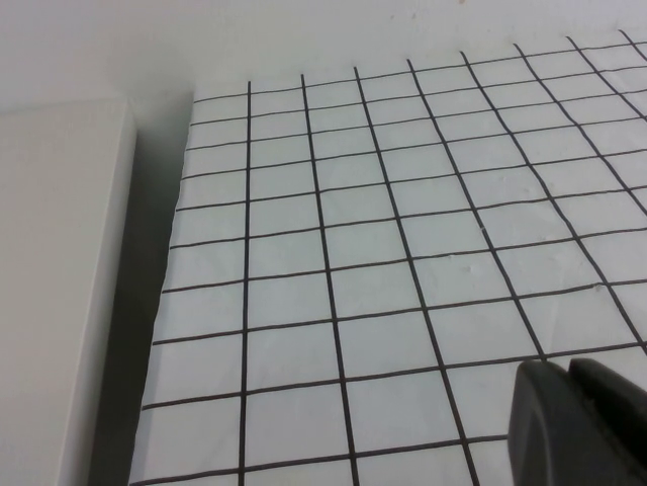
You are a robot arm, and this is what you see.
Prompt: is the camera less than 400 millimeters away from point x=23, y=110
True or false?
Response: false

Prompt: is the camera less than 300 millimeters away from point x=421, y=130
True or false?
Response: false

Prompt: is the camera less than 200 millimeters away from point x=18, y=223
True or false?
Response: false

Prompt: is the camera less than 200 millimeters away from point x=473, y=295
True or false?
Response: false

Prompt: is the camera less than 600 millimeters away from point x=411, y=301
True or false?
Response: true

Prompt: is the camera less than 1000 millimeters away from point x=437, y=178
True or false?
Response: true

